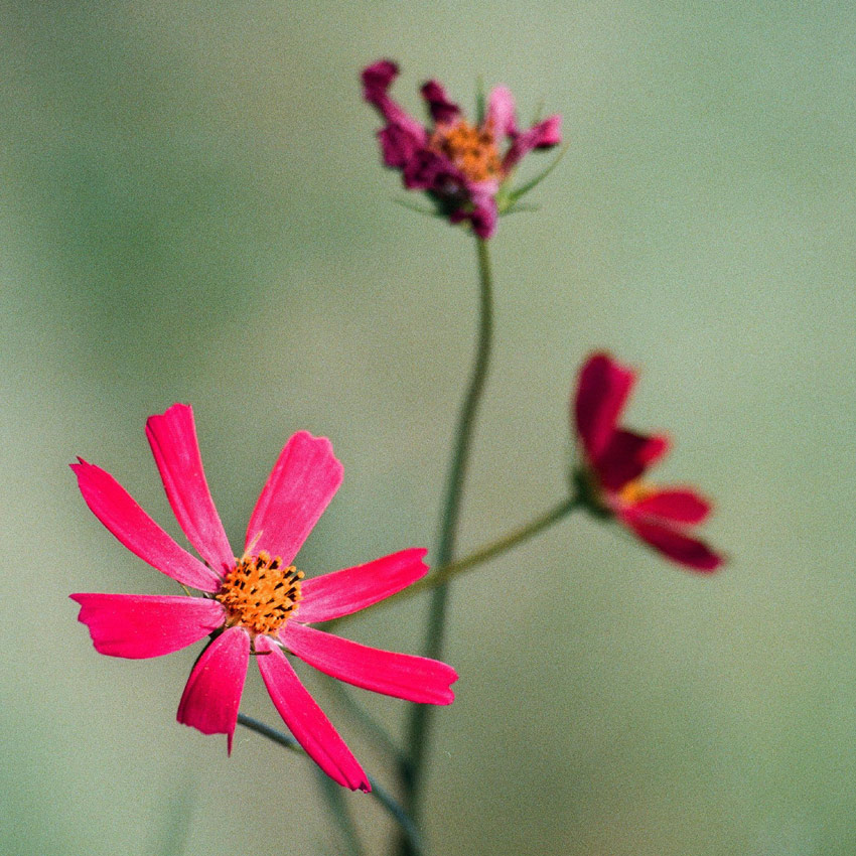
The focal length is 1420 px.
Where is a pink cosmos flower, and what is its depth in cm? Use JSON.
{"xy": [252, 594], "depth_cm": 21.2}
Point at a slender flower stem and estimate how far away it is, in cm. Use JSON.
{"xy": [450, 535], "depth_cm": 25.4}
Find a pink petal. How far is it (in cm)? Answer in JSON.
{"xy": [373, 666], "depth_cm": 20.1}
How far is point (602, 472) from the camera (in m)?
0.23
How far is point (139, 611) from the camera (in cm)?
19.1
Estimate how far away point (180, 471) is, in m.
0.21
